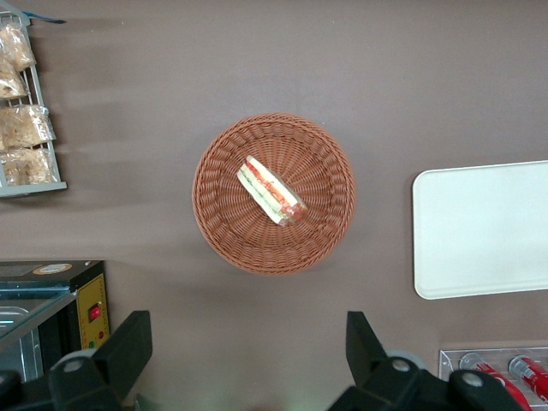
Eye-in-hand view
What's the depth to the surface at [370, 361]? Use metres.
0.108 m
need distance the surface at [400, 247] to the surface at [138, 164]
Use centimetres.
52.0 cm
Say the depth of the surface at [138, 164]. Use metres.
0.611 m
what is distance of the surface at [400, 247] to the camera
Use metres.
0.643 m
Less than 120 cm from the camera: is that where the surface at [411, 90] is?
yes
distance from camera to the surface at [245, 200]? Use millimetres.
614 mm
